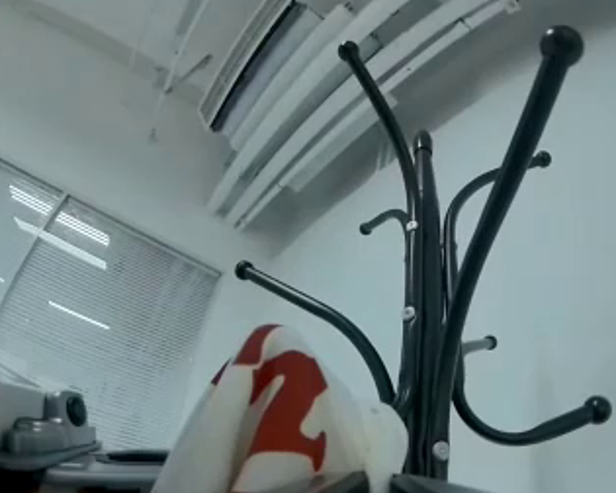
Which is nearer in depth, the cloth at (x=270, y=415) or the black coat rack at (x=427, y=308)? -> the cloth
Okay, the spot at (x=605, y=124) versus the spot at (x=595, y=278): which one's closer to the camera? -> the spot at (x=595, y=278)
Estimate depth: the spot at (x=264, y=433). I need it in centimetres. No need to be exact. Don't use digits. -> nine centimetres
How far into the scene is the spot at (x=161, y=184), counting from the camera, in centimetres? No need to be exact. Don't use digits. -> one hundred ninety-nine centimetres
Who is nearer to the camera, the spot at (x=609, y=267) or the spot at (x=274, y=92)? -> the spot at (x=609, y=267)
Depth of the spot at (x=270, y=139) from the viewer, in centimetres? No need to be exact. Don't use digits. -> one hundred sixty-nine centimetres
